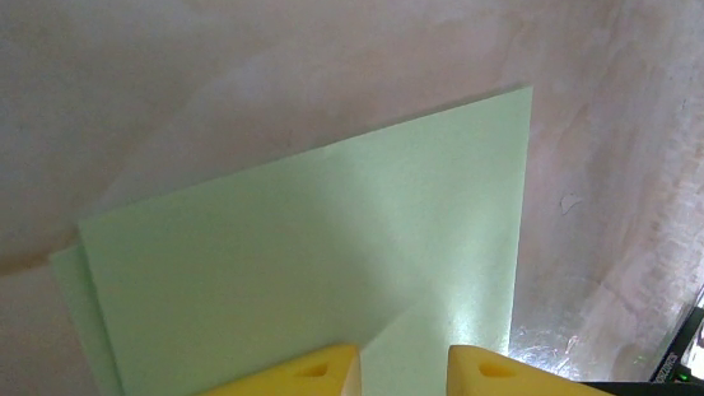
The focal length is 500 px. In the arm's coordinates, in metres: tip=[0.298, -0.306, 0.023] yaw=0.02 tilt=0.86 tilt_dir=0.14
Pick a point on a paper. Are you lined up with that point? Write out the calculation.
Paper: at (318, 246)
Where the gripper would land, going straight down: (368, 348)
Gap right in the image ≈ -0.010 m
Gap up in the image ≈ 0.027 m
Image right, in the arm's axes = (cos(yaw), sin(yaw)) = (cos(0.02), sin(0.02)) = (1.000, 0.020)
Image up, in the arm's axes = (-sin(yaw), cos(yaw)) = (-0.020, 1.000)
Move = gap right × image right + gap up × image up = -0.010 × (1.000, 0.020) + 0.027 × (-0.020, 1.000) = (-0.011, 0.027) m
Goal = tip + move = (0.298, -0.306) + (-0.011, 0.027) = (0.287, -0.279) m
Length of the move = √((-0.011)² + 0.027²) = 0.029 m
Lined up (within 0.02 m)? 0.029 ≥ 0.02, so no
